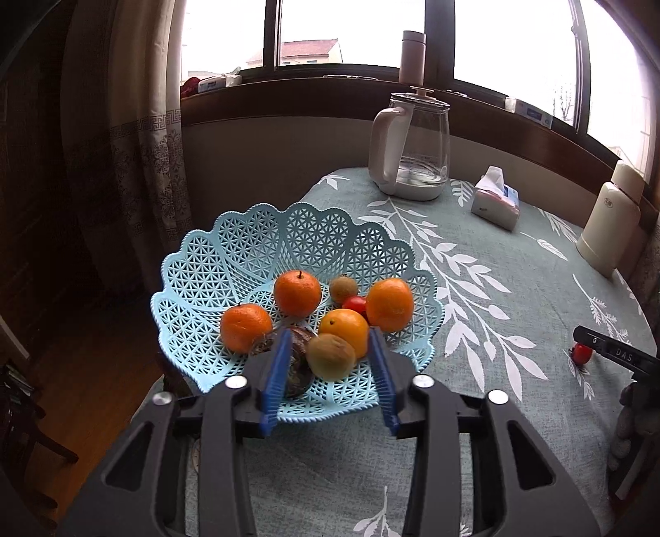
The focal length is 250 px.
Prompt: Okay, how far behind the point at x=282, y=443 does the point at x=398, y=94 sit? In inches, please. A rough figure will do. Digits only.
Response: 9

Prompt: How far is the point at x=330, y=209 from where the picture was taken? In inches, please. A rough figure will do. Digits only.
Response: 10

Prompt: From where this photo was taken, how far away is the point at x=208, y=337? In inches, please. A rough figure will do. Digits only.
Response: 7

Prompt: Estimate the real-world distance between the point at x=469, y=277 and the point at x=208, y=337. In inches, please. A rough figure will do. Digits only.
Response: 11

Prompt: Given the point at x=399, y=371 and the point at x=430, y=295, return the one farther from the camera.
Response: point at x=430, y=295

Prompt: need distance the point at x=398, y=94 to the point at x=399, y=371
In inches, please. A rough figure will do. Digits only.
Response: 18

